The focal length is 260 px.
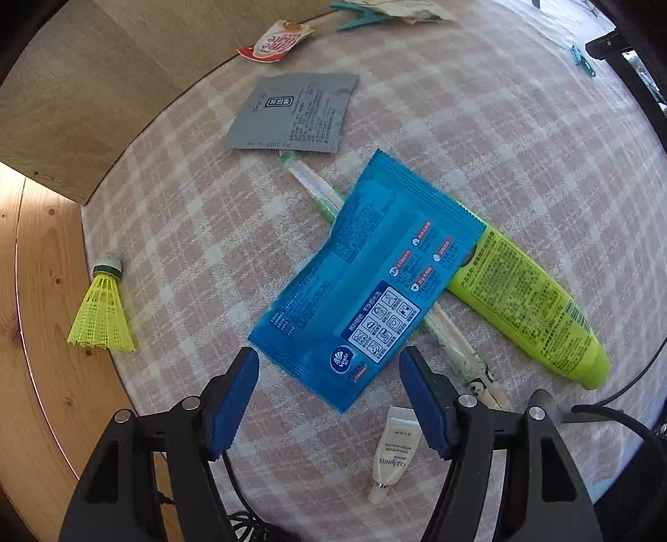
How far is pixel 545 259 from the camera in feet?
0.43

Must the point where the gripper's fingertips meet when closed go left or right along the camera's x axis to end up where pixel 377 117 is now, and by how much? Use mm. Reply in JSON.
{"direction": "right", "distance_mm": 34}

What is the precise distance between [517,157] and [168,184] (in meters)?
0.29

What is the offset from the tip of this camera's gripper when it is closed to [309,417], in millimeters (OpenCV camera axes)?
(-14, 56, 20)

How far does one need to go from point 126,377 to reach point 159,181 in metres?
0.20

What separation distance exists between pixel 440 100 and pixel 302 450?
0.28 meters

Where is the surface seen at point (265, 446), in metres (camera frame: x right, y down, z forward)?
(-0.048, 0.124, 0.155)

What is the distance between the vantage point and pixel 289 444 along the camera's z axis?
0.15 m

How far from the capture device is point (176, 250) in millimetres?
182

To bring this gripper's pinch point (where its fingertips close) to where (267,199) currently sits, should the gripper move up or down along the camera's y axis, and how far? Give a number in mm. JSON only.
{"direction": "up", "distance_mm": 89}

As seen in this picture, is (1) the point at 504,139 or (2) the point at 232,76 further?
(2) the point at 232,76

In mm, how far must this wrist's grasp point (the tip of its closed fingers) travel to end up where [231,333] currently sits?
80

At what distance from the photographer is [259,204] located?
0.557ft

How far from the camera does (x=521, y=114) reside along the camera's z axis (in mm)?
137

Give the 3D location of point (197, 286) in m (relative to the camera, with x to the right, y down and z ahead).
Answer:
(-0.101, 0.006, 0.176)

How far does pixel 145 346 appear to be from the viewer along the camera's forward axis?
0.19 meters

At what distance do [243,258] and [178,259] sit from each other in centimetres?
6.4

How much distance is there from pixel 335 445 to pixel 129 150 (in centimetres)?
36.8

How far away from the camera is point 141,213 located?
194 millimetres

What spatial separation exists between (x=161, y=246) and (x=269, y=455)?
191 mm

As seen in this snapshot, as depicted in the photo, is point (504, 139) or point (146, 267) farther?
point (146, 267)

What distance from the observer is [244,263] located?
169mm

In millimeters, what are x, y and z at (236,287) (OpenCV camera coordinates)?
(-65, 7, 169)

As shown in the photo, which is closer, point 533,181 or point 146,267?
point 533,181

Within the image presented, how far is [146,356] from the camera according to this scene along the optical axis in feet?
0.61
